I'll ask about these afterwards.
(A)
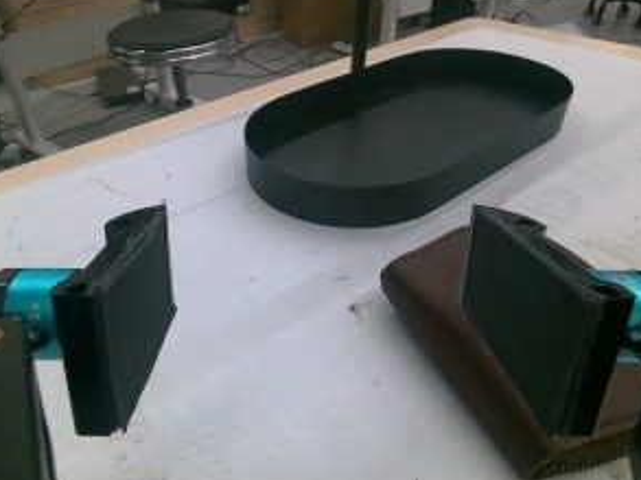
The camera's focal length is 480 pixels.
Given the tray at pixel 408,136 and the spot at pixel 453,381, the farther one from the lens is the tray at pixel 408,136.
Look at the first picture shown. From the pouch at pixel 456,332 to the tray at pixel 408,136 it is twenty-three centimetres.
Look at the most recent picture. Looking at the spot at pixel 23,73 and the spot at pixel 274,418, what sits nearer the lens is the spot at pixel 274,418.
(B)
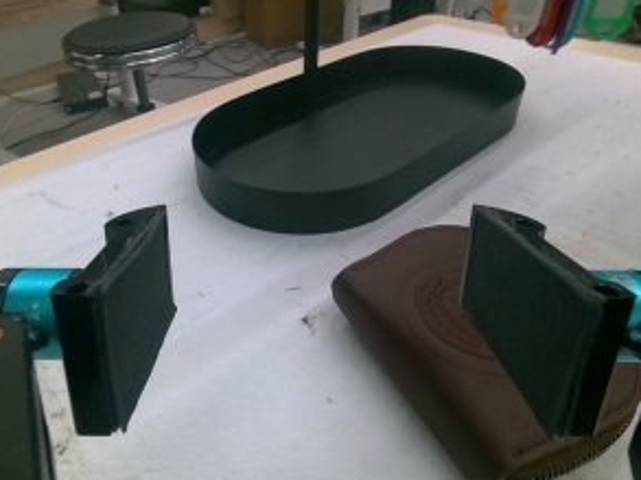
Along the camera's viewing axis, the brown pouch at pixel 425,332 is nineteen centimetres out.
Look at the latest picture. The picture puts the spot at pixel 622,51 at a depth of fifty-four centimetres.
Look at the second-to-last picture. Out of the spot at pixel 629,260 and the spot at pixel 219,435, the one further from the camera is the spot at pixel 629,260.
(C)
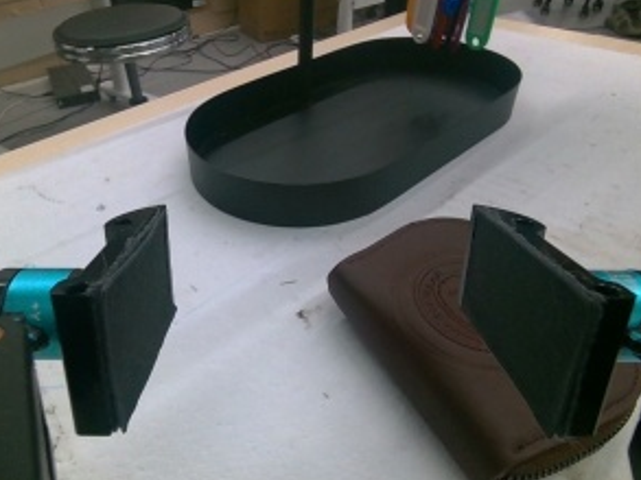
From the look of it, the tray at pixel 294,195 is twenty-seven centimetres from the camera.
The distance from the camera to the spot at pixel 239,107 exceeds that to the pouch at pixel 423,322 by eighteen centimetres.
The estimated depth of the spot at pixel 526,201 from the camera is thirty centimetres.
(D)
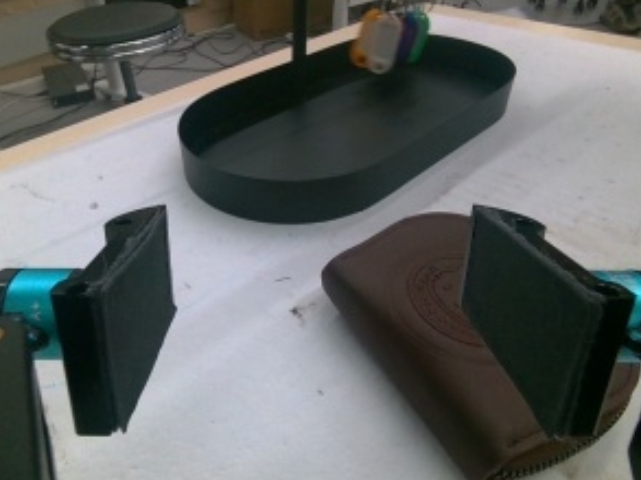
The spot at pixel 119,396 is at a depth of eight centimetres.
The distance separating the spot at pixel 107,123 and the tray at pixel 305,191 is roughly twenty-two centimetres.
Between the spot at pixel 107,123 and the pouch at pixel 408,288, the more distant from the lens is the spot at pixel 107,123.
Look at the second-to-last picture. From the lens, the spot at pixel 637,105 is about forty-one centimetres away.
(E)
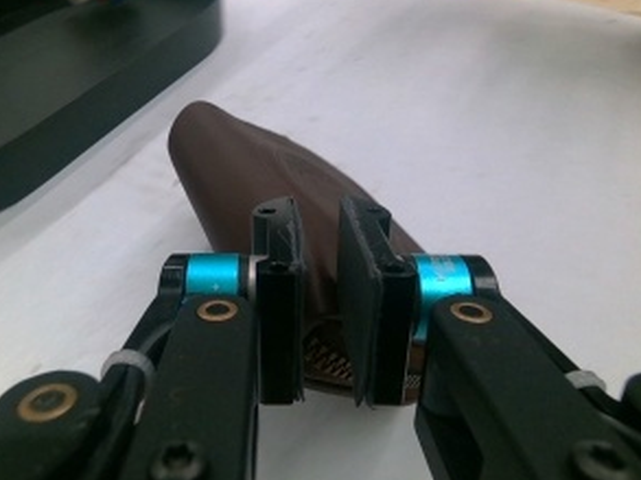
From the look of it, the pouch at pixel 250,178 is fifteen centimetres from the camera.
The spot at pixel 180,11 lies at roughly thirty-four centimetres from the camera.
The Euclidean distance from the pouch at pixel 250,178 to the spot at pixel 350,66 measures nineteen centimetres.
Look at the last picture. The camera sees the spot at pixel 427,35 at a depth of thirty-five centimetres.
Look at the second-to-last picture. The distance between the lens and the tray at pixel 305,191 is twenty-six centimetres.
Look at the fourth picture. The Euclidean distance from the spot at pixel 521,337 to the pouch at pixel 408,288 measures eleven centimetres.
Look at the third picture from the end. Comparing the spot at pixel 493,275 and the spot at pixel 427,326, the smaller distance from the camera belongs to the spot at pixel 493,275.
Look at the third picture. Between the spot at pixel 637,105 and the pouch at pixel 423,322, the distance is thirty-five centimetres.
